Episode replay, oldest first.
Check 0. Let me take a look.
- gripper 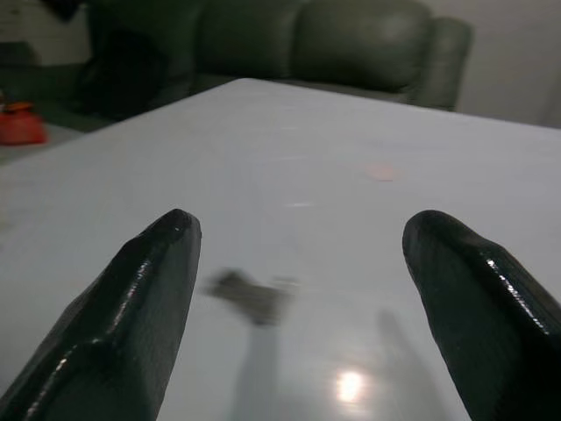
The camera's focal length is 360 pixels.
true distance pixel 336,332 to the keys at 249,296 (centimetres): 5.8
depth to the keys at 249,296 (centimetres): 22.6
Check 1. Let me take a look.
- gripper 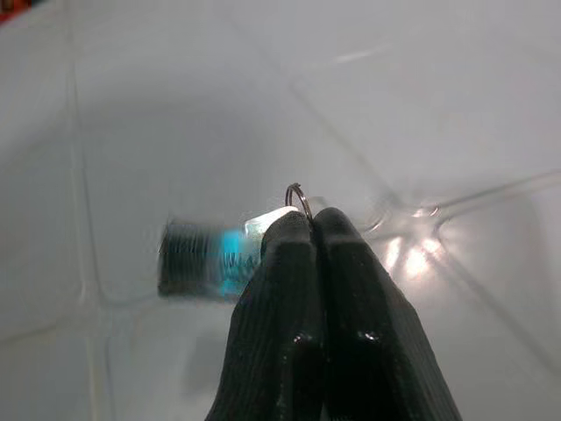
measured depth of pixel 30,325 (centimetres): 10.8
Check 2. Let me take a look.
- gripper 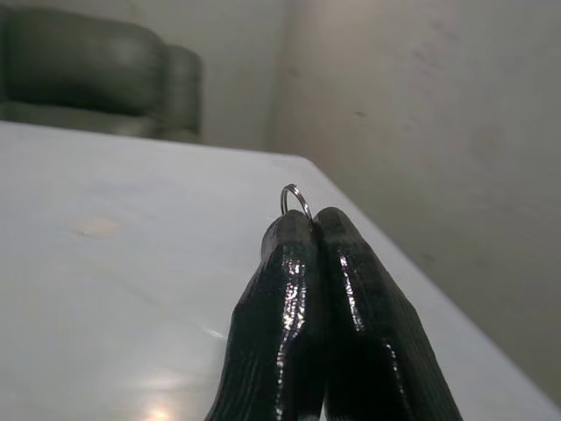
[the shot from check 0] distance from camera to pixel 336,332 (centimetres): 20.5
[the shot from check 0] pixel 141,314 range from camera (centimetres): 6.1
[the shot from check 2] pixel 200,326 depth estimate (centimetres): 26.7
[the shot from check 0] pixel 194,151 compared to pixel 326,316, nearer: pixel 326,316
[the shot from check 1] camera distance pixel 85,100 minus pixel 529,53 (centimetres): 2.9
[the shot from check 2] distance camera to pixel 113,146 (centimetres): 85.9
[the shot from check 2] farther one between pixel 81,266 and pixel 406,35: pixel 406,35
